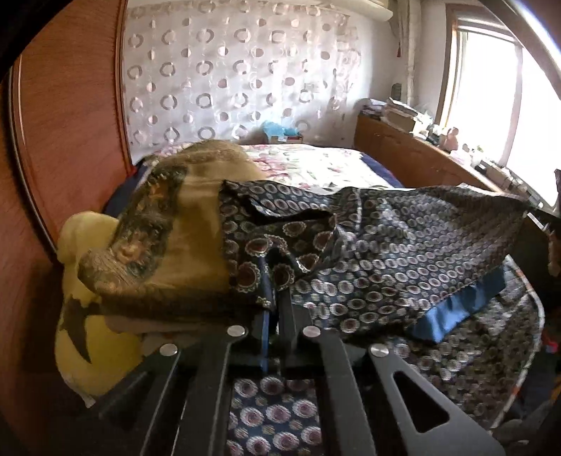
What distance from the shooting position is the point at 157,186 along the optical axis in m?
0.241

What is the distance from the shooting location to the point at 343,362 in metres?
0.060

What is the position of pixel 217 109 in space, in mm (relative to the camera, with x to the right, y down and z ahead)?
(-523, -1003, 1592)

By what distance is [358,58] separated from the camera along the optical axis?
1522 mm

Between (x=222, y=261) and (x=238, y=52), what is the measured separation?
6.156ft

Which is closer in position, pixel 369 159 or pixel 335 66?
pixel 369 159

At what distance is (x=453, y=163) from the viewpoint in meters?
1.079

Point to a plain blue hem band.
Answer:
(460, 305)

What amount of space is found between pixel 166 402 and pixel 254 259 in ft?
0.321

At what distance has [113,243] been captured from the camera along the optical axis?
0.568 ft

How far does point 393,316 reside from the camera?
0.137 metres

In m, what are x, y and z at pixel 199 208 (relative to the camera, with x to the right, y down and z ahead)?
(-0.079, -0.019, 0.204)

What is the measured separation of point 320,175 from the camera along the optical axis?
102.5 centimetres

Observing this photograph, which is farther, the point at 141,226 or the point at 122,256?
the point at 141,226

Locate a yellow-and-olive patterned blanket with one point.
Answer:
(156, 253)

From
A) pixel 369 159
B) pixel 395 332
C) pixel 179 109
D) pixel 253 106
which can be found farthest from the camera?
pixel 253 106

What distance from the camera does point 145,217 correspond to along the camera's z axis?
0.205 meters

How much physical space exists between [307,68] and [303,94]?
262 mm

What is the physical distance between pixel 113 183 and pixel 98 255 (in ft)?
2.797
